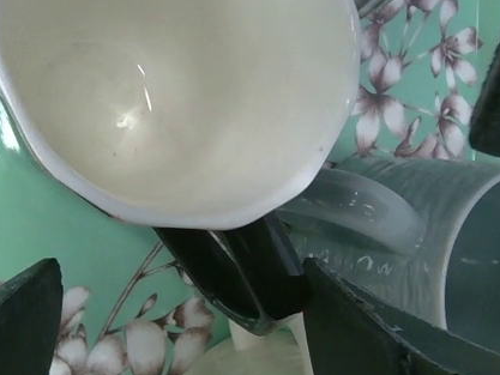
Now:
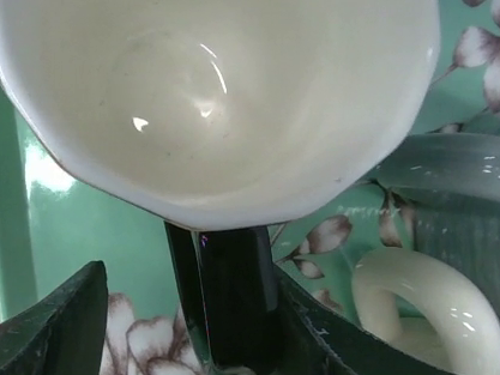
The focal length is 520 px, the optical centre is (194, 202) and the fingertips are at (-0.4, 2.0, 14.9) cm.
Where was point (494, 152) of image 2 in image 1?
[358, 189]
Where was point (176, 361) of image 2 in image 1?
[55, 353]
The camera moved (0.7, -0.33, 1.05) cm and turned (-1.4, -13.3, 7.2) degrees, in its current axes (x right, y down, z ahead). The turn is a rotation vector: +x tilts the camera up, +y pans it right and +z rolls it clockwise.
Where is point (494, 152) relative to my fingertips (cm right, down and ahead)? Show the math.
In image 1: (358, 189)
Lens distortion: small
Corrected for the turn = (358, 189) rotated by (1.4, 13.3, -7.2) degrees = (500, 143)
Parallax in y = 143 - 152 = -9 px, too small to triangulate
Depth by eye: about 14.2 cm
Right of the camera = (x - centre x) * depth / focal length = (494 - 194) * 14.2 / 520 = 8.2 cm
Down from the camera = (y - centre y) * depth / focal length = (152 - 202) * 14.2 / 520 = -1.4 cm
From the fingertips = (right, down, depth) - fingertips = (8.2, -1.4, 14.2) - (-0.4, 2.0, 14.9) = (8.6, -3.4, -0.7) cm
Would closing now pinch that exact spot? no
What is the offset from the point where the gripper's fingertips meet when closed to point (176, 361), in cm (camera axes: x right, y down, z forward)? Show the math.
In image 1: (55, 353)
Lens distortion: small, but the point shifts too little to triangulate reliably
Depth by eye: about 20.4 cm
Right of the camera = (x - centre x) * depth / focal length = (176 - 194) * 20.4 / 520 = -0.7 cm
Down from the camera = (y - centre y) * depth / focal length = (361 - 202) * 20.4 / 520 = 6.2 cm
From the fingertips = (right, down, depth) - fingertips = (-0.7, 6.2, 20.4) - (-0.4, 2.0, 14.9) = (-0.3, 4.2, 5.5) cm
Would closing now pinch that exact spot? no
